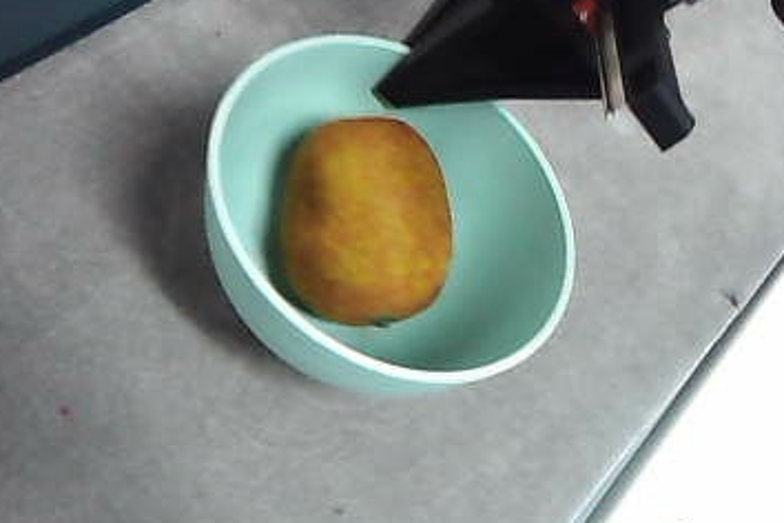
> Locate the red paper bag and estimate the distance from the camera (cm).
I don't see a red paper bag.
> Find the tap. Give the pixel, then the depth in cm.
No tap in view, so I can't say.
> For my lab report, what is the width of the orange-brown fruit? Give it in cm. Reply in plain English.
For the orange-brown fruit, the width is 6.0 centimeters.
